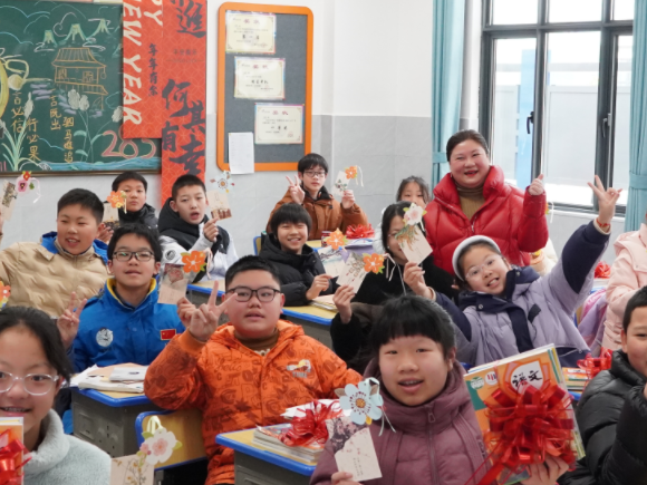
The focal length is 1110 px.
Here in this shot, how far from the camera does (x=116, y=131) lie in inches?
333

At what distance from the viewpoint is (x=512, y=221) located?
5039 millimetres

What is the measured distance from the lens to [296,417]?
3.11 metres

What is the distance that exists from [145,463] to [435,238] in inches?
133

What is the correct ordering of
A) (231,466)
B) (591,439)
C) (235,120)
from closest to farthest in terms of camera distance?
(591,439) → (231,466) → (235,120)

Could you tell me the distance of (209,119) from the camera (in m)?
8.96

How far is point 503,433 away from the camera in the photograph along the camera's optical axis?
2.30 m

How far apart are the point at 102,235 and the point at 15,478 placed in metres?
4.31

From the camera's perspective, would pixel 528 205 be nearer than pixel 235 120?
Yes

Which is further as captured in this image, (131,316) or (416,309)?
(131,316)

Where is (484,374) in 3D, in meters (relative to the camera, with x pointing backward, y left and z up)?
(-2.31, -0.33, -0.27)

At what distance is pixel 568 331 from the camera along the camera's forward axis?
428 cm

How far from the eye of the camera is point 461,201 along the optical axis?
516 centimetres

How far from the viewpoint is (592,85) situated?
27.4ft

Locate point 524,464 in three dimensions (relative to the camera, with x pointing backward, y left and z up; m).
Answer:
(-2.30, -0.42, -0.46)

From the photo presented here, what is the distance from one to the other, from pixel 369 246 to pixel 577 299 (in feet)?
5.95

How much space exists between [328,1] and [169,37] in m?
1.56

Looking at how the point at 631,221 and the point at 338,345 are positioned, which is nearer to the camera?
the point at 338,345

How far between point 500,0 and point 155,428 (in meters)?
7.71

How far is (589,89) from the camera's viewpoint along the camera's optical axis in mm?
8371

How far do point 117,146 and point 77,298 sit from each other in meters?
4.16

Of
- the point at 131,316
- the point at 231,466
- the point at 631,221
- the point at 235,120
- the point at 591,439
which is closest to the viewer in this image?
the point at 591,439

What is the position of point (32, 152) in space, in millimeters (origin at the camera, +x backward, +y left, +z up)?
(-8100, 2107, 655)
